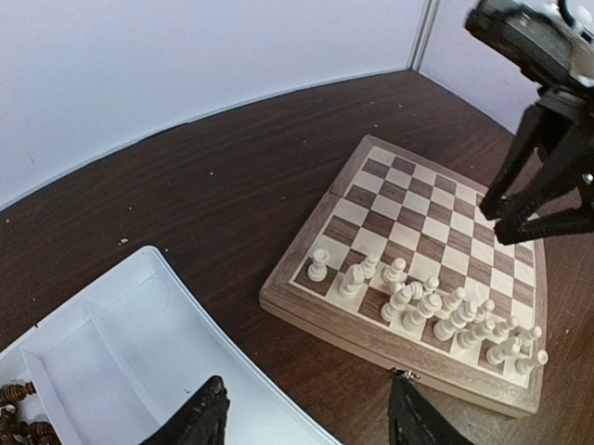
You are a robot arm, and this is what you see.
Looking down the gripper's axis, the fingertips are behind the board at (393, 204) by 0.263 m.
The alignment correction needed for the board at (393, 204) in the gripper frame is 0.095 m right and 0.026 m down.
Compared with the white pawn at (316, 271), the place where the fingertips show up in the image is lower.
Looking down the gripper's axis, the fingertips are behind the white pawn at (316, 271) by 0.169 m.
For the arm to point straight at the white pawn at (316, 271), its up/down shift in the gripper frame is 0.056 m down.
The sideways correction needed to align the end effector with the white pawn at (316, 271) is 0.007 m right.
